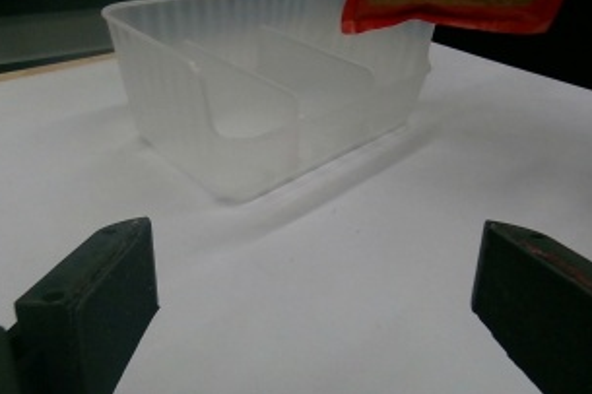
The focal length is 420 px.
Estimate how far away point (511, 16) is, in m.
0.291
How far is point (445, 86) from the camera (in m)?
0.458
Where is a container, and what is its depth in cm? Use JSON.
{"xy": [263, 92], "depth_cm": 27.9}
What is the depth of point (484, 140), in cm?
36.6
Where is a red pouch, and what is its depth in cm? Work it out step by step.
Location: (509, 10)
Opposite edges: (344, 10), (558, 10)
Size in the image = 558 - 344 = 214 px
Actual size ~ 14.4 cm
Distance = focal length * actual size / size in the image = 420 * 14.4 / 214 = 28.3 cm
